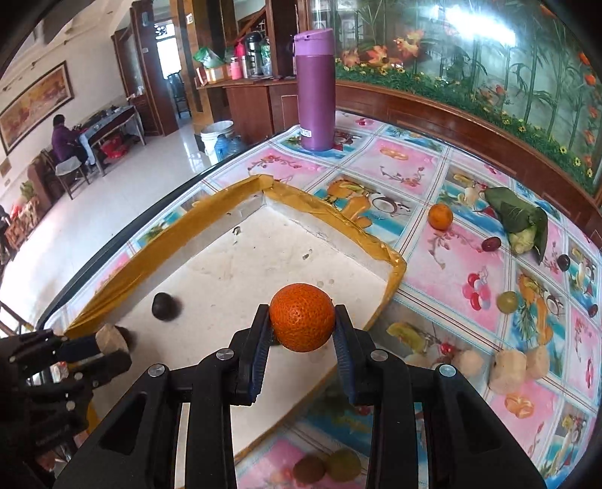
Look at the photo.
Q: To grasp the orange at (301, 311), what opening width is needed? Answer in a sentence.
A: The breadth of the orange at (301, 311) is about 31 mm.
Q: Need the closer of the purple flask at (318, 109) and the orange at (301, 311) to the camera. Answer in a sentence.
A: Of the orange at (301, 311) and the purple flask at (318, 109), the one nearer the lens is the orange.
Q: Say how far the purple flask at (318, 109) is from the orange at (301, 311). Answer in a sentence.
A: As the crow flies, the purple flask at (318, 109) to the orange at (301, 311) is 341 mm.
